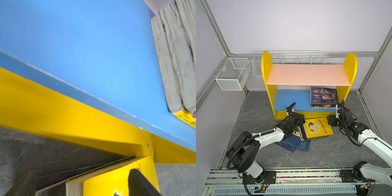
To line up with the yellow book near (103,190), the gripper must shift right.
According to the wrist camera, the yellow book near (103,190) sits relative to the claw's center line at 6.5 centimeters down.
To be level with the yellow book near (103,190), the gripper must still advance 3.2 centimeters.
